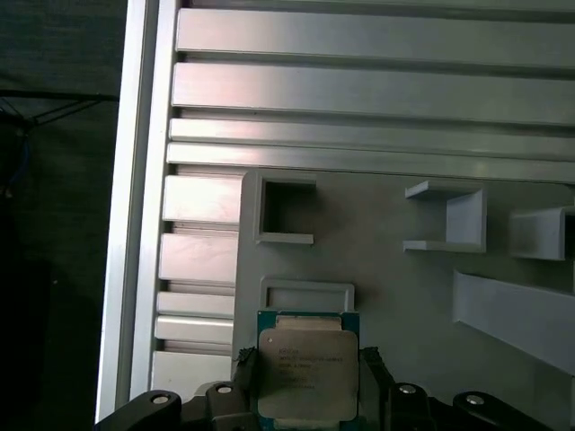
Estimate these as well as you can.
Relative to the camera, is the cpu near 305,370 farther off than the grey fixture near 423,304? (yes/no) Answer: No.
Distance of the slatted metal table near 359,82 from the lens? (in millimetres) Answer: ~244 mm.
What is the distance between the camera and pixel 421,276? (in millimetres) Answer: ~230 mm.
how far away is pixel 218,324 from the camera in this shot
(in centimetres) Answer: ~24 cm.
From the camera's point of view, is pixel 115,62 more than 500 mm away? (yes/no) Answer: Yes.
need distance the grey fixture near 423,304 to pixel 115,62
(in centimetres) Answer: ~124 cm.
